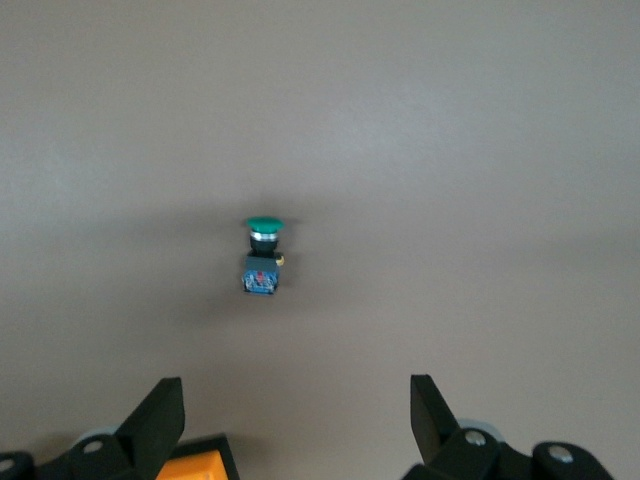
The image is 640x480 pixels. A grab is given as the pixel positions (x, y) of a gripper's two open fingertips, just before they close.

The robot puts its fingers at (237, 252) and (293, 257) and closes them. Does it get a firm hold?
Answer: Yes

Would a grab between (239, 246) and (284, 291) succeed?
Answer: Yes

